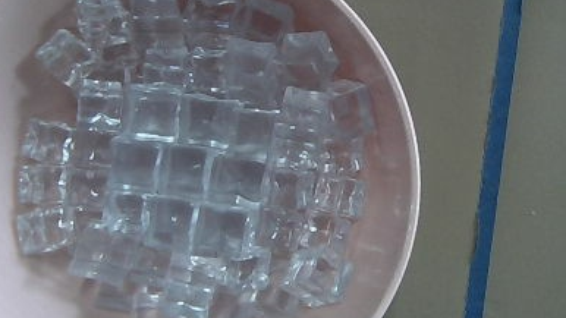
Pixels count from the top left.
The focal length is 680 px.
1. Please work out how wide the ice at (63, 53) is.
about 2.2 cm
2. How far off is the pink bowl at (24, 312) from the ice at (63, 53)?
about 11.8 cm
